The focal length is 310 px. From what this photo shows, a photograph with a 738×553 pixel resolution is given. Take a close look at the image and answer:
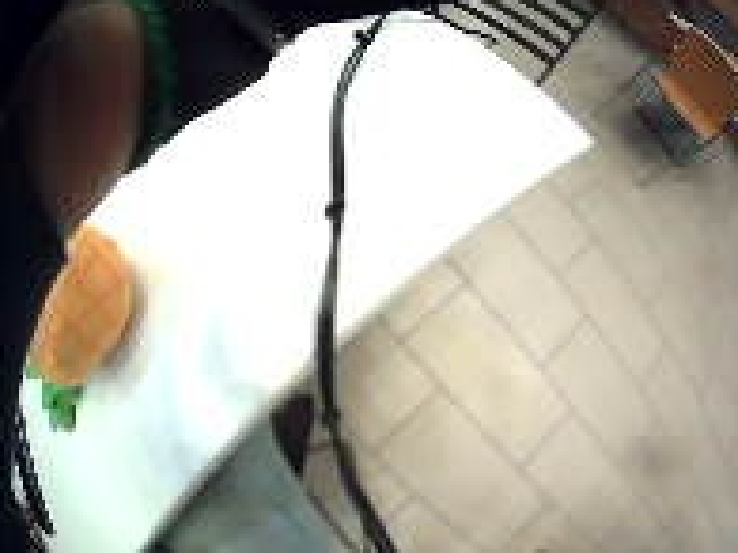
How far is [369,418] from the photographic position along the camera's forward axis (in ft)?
2.463

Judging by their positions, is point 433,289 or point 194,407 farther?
point 433,289

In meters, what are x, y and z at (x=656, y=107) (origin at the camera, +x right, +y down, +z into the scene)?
(1.515, -1.057, 1.055)

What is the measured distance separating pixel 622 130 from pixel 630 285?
34.47 inches

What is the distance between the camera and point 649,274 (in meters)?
0.828

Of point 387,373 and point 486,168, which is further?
point 387,373

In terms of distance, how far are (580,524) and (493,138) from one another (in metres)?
1.081

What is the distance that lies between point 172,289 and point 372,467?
0.734 meters

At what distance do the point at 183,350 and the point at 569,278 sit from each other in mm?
1004

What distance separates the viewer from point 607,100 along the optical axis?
1.148 metres

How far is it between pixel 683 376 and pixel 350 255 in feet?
4.303

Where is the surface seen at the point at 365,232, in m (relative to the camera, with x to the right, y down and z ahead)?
(-0.002, -0.024, 0.172)

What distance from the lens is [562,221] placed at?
908 mm

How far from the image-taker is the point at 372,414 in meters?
0.752

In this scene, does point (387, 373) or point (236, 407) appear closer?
point (236, 407)

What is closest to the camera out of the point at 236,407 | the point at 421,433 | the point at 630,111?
the point at 236,407

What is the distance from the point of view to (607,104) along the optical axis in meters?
1.136

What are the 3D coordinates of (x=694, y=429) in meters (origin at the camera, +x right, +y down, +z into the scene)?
(1.216, 0.555, 0.604)

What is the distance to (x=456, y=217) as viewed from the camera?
0.175m

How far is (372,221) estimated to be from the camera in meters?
0.174

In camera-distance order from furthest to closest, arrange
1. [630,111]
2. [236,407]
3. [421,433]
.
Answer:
[630,111], [421,433], [236,407]

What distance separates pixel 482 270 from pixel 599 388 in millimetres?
527

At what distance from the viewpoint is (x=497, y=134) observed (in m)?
0.204
